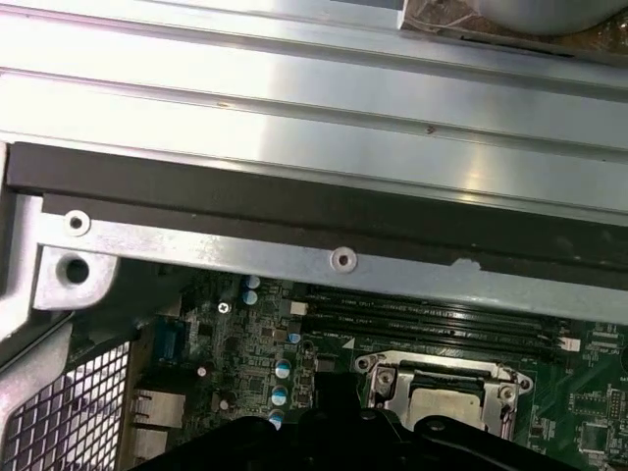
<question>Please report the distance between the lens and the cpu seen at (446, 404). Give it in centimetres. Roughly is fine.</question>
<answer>About 21 cm.</answer>
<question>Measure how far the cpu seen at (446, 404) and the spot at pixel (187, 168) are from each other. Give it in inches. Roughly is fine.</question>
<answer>About 8 in.</answer>
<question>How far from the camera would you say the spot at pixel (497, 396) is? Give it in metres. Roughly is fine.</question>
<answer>About 0.22 m.</answer>
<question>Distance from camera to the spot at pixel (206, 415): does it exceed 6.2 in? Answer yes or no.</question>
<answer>Yes.</answer>
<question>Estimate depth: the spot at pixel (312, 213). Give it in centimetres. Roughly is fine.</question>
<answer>About 7 cm.</answer>
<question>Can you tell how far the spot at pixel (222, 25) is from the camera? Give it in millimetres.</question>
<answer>About 245 mm.</answer>
